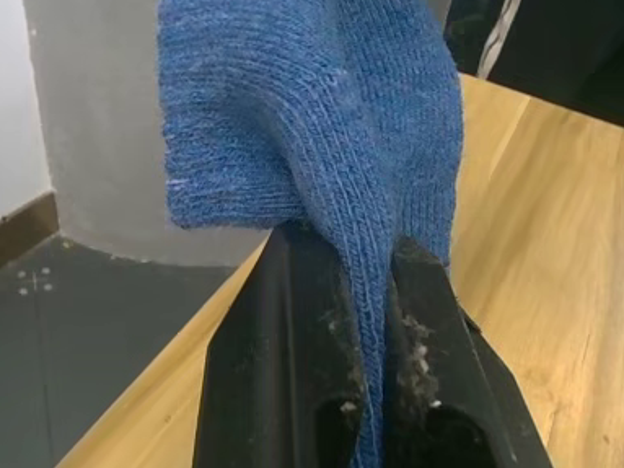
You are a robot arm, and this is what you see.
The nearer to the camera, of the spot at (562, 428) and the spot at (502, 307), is the spot at (562, 428).
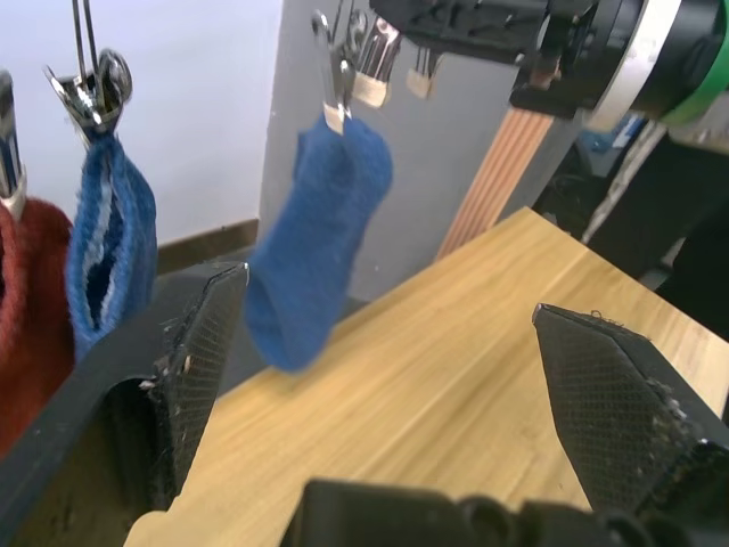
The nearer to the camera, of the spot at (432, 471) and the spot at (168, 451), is the spot at (168, 451).
